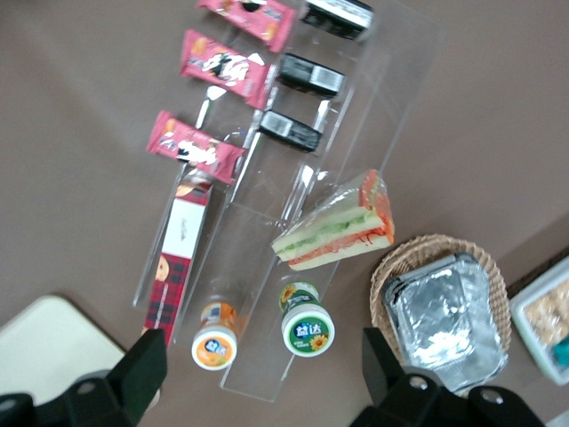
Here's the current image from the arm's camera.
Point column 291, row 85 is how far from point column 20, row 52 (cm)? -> roughly 39.2 cm
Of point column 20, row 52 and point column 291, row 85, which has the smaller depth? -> point column 291, row 85
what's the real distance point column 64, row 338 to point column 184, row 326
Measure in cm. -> roughly 20.4 cm
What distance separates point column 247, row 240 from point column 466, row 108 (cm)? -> roughly 41.8 cm
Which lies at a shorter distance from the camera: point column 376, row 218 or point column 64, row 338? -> point column 376, row 218
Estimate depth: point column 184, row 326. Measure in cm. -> roughly 58.5 cm
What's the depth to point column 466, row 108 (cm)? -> roughly 55.3 cm
